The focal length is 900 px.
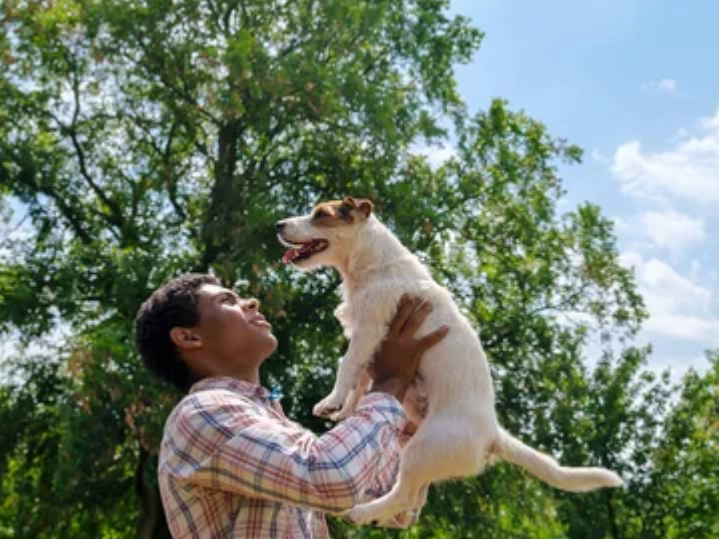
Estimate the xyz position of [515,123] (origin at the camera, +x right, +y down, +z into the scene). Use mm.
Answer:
(3588, -3363, 20371)

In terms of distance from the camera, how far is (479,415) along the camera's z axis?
3.11 m

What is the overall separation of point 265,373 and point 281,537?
1472cm

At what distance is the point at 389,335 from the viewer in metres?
2.88

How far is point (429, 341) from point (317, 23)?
54.2 ft

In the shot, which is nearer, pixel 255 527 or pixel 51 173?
pixel 255 527

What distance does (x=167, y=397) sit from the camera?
15.9 m

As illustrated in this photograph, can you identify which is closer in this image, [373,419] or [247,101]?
[373,419]

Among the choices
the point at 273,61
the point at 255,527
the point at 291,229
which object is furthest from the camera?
the point at 273,61

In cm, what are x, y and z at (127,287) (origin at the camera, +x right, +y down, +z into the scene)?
(-405, 30, 1644)

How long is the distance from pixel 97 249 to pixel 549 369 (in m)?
9.19

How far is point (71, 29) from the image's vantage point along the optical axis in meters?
18.2

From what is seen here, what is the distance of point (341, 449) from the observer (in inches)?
91.0

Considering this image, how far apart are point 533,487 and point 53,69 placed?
12778mm

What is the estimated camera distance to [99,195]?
2070cm

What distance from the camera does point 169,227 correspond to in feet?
62.7

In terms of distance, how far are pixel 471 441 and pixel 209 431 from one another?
1.04 meters

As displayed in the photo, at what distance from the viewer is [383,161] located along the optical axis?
17312 millimetres

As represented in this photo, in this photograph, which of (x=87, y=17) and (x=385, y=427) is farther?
(x=87, y=17)

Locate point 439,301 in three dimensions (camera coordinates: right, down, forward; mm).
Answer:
(291, 116, 3255)

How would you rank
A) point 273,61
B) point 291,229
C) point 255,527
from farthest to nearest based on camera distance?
point 273,61 > point 291,229 > point 255,527

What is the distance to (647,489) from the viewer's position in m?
16.7

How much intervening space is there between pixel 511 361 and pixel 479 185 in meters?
3.84
